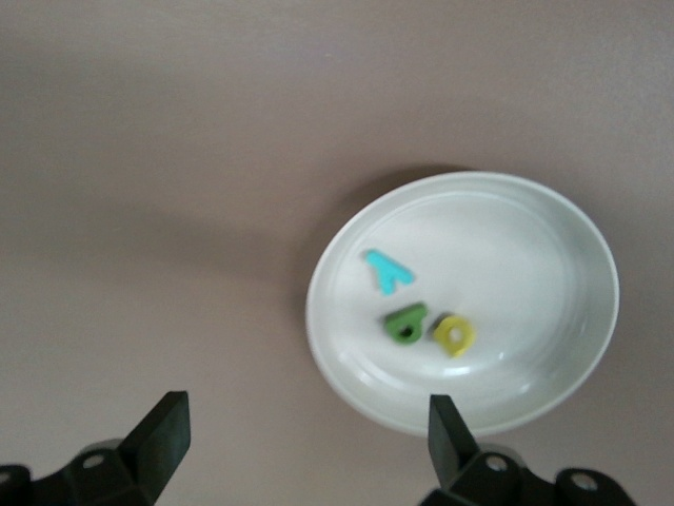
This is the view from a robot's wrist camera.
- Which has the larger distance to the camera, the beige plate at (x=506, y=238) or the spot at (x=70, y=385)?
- the spot at (x=70, y=385)
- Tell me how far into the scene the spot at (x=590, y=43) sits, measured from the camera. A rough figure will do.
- 22 cm
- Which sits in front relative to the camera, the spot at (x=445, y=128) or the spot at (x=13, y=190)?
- the spot at (x=445, y=128)
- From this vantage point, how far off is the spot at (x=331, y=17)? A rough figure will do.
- 23 cm
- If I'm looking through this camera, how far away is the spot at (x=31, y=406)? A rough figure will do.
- 37 cm
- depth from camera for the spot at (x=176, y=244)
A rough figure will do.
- 29 cm
